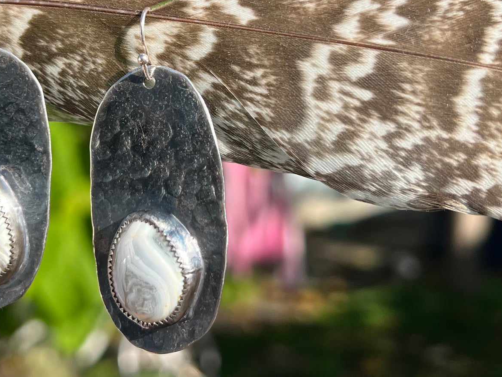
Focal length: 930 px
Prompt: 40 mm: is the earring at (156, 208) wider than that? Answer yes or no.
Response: No.

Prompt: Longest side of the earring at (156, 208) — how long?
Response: Best guess, 52 mm.

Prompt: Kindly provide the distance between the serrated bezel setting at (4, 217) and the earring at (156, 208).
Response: Best guess: 26 mm.

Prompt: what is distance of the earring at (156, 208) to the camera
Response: 142 mm, roughly.

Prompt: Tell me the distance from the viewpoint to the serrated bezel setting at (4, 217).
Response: Its depth is about 149 mm.

